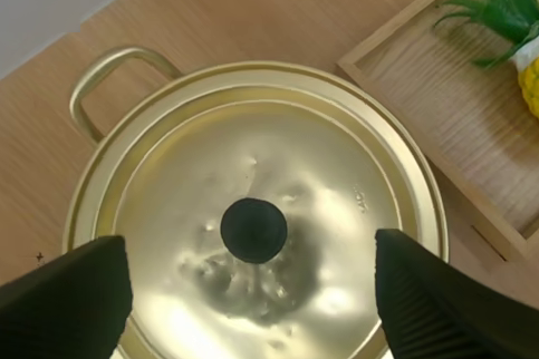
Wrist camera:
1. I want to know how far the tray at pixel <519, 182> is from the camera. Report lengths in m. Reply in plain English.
The z-distance from the camera to the tray at pixel <519, 182> is 0.268 m.
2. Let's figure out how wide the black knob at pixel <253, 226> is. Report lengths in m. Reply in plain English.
The estimated width of the black knob at pixel <253, 226> is 0.027 m.
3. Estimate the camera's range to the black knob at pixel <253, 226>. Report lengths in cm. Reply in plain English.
The black knob at pixel <253, 226> is at a depth of 16.5 cm.
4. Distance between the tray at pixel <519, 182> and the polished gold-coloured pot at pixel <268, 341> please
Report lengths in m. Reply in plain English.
The actual distance between the tray at pixel <519, 182> and the polished gold-coloured pot at pixel <268, 341> is close to 0.183 m.
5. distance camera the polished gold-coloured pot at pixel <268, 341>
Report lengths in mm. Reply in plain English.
Along the camera's viewing axis, the polished gold-coloured pot at pixel <268, 341> is 182 mm out.
